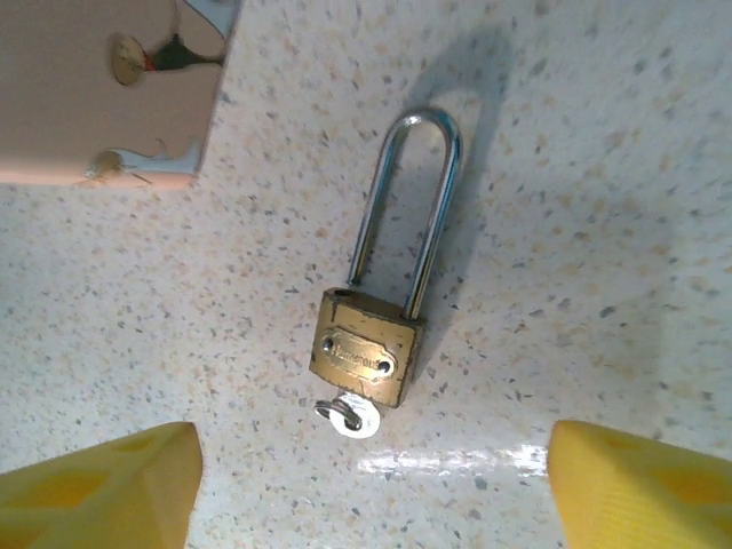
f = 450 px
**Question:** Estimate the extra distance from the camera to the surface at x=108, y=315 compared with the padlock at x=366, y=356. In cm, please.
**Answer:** 7.7

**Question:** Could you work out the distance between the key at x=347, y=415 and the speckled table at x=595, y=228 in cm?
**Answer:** 8.4

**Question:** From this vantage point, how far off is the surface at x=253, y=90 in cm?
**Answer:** 14.3

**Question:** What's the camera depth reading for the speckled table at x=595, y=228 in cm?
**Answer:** 10.3

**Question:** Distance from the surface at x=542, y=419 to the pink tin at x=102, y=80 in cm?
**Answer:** 14.5

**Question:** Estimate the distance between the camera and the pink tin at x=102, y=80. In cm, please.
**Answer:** 11.7

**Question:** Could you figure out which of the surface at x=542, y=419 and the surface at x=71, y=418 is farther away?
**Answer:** surface at x=71, y=418

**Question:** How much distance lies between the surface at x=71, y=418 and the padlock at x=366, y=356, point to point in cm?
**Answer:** 19.1

